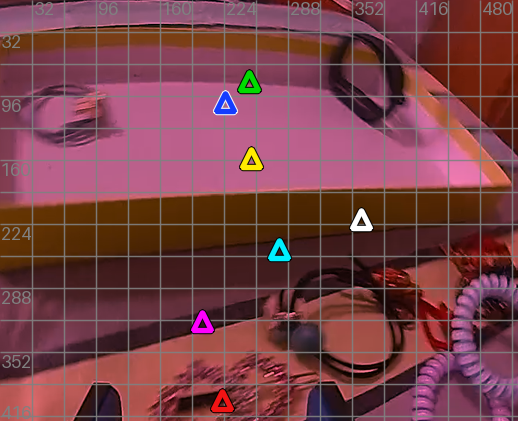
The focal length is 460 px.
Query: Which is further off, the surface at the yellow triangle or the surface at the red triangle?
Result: the surface at the yellow triangle
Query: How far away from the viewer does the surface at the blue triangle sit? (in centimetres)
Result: 27.7 cm
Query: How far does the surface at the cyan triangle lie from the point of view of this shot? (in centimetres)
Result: 20.1 cm
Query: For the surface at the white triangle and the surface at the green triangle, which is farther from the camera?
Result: the surface at the green triangle
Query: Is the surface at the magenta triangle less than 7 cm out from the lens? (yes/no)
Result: no
